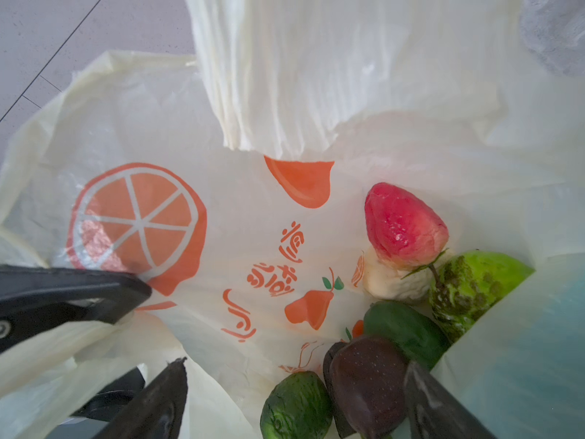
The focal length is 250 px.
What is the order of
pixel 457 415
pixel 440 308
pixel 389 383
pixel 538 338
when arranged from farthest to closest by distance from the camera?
pixel 440 308 > pixel 389 383 > pixel 538 338 > pixel 457 415

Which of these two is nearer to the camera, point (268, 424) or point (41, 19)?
point (268, 424)

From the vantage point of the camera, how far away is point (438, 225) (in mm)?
175

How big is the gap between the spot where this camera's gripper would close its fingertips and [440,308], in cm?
15.2

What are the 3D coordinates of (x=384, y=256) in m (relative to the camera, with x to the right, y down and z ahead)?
(0.074, 0.028, 0.195)

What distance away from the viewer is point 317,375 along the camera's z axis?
0.779ft

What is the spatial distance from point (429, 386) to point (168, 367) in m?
0.09

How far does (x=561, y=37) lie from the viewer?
29.4cm

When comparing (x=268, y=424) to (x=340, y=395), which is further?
(x=268, y=424)

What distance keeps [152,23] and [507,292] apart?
0.56 m

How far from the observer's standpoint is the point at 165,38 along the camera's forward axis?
16.77 inches

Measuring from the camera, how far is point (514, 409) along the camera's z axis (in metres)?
0.11

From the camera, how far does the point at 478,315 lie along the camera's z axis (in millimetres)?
169

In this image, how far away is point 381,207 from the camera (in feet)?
0.62

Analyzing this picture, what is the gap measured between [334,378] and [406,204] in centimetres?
13.1

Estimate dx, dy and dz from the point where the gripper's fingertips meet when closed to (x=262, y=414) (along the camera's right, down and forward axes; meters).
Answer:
(-0.031, 0.112, 0.126)

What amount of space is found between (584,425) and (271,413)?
0.20 m

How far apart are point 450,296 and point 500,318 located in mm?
39

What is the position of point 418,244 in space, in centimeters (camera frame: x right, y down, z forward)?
(9.2, 1.7, 17.4)

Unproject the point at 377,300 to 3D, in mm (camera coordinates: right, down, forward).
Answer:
(79, 70, 224)

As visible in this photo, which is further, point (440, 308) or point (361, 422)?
point (440, 308)

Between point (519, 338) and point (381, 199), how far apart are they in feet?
0.37

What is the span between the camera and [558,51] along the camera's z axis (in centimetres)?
28.4

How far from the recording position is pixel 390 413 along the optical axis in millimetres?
149

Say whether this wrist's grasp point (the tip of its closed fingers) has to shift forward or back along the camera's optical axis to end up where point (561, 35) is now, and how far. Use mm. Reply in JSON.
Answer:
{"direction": "forward", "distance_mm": 202}

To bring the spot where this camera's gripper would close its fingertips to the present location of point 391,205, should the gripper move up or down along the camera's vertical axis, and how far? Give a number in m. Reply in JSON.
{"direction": "up", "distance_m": 0.063}

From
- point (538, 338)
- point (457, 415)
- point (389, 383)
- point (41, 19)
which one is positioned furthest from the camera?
point (41, 19)
